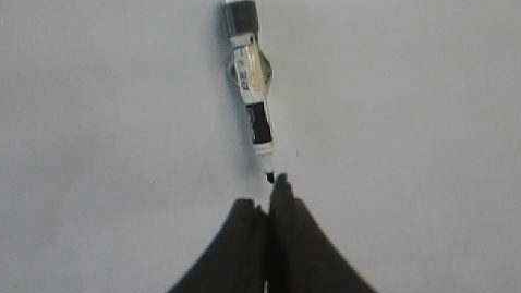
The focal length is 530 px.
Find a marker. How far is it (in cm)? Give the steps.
Location: (250, 65)
Endpoints: (236, 84), (268, 81)
Span in pixels = sqrt((268 - 236)**2 + (84 - 81)**2) = 32 px
Actual span ~ 2.2 cm
Depth = focal length * actual span / span in pixels = 530 * 2.2 / 32 = 36.4 cm
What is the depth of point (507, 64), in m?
0.389
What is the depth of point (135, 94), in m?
0.374
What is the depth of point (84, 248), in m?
0.389
